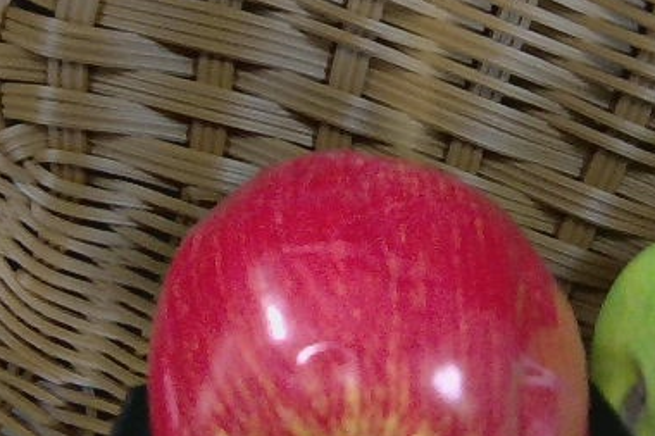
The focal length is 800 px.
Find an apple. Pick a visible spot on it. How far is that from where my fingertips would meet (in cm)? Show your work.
Where the fingertips would meet: pixel (360, 421), depth ≈ 16.0 cm
Apple: pixel (371, 361), depth ≈ 11.9 cm
Forward = object depth − fingertip depth = 11.9 − 16.0 = -4.1 cm
Right of the fingertips ≈ -0.1 cm
Down from the fingertips ≈ -2.4 cm
Distance = √(forward² + right² + down²) = √((-4.1)² + (-0.1)² + (-2.4)²) = 4.8 cm
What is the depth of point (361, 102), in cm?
18.6
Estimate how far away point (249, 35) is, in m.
0.183
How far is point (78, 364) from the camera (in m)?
0.203
